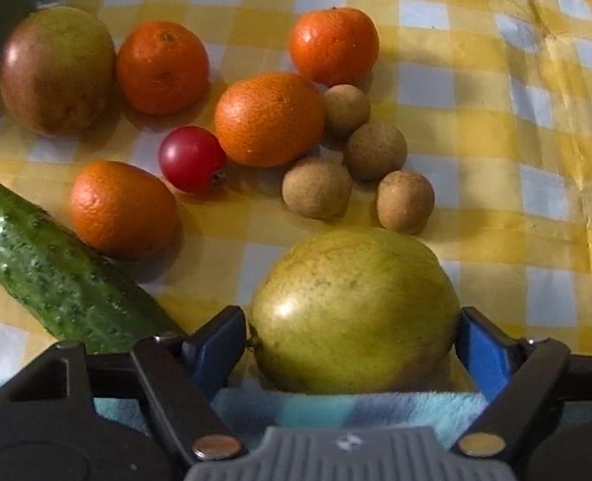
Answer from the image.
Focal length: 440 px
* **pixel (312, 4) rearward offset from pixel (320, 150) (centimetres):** 4
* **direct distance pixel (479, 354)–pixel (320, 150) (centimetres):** 12
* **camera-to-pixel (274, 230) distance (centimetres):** 20
